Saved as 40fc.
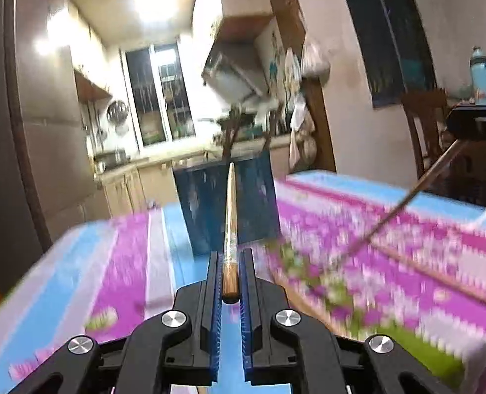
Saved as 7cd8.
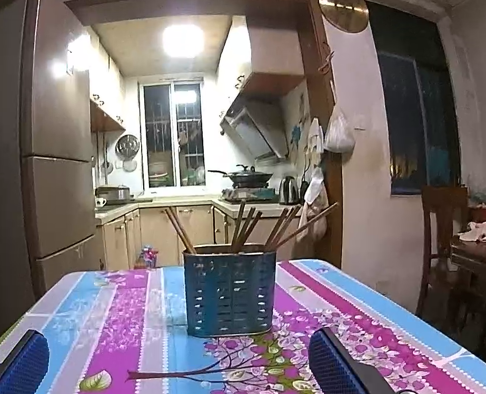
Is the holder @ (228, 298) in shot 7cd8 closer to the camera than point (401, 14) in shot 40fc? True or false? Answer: true
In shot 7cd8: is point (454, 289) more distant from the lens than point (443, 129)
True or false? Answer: false
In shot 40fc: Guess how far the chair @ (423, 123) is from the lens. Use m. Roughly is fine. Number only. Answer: 1.8
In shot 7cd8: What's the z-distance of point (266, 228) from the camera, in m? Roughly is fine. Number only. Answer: 2.0
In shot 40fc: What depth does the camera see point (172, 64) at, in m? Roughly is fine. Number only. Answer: 3.6
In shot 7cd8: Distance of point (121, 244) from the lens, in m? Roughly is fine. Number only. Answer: 2.3
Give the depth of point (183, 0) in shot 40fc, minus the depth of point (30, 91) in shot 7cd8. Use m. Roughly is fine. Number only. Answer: 1.7
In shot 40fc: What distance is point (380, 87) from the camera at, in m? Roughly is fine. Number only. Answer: 1.8
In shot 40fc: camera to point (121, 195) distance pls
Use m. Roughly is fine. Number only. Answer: 2.1
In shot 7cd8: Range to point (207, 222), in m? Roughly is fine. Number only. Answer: 3.4
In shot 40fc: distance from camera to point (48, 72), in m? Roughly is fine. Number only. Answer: 1.0
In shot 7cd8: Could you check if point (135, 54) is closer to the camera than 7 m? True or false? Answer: true
